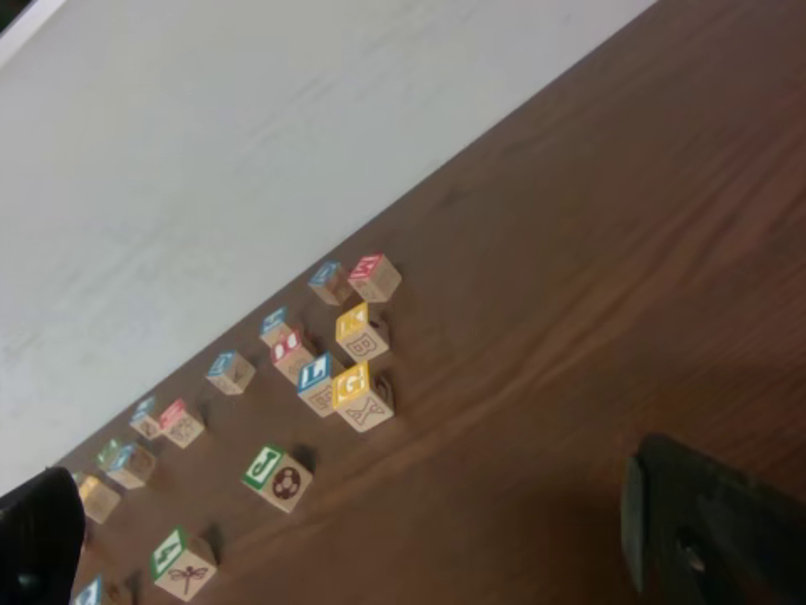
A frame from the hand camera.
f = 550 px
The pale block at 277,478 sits 36.1 centimeters from the camera.
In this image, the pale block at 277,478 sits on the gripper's left.
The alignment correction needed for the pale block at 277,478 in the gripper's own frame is 4.1 centimeters to the left and 18.6 centimeters down.
